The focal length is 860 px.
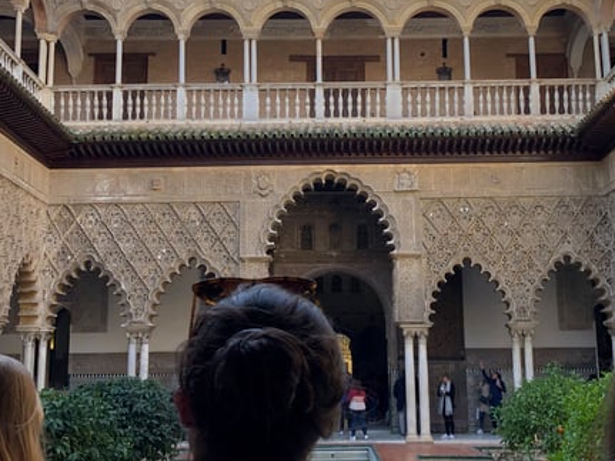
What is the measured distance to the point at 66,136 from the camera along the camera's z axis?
42.5ft

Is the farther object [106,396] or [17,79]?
[17,79]

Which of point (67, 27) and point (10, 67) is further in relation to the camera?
point (67, 27)

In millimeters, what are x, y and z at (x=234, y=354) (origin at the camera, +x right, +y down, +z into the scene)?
(-95, 163, 1142)

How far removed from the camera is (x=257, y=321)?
1193mm

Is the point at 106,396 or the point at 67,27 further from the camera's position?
the point at 67,27

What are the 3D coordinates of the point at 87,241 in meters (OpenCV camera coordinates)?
(-3.43, 0.17, 13.64)

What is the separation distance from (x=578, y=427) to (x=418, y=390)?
742cm

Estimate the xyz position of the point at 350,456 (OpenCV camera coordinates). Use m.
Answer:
(0.62, 3.22, 12.37)

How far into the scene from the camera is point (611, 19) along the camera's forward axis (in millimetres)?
13463

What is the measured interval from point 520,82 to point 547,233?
7.99 feet

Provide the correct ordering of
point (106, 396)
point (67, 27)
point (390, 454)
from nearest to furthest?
point (106, 396) < point (390, 454) < point (67, 27)

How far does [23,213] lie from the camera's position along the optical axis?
12.8 metres

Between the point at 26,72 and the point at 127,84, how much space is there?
191 cm

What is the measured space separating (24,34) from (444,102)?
24.1ft

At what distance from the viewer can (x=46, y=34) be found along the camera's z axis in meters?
13.8

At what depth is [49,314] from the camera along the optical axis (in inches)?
541

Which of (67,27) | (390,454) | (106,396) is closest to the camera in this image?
(106,396)

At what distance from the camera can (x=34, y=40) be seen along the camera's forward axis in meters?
15.1

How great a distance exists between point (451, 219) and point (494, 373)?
3.37 metres

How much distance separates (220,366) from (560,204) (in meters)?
12.8

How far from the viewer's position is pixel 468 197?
13.4m

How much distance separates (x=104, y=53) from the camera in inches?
620
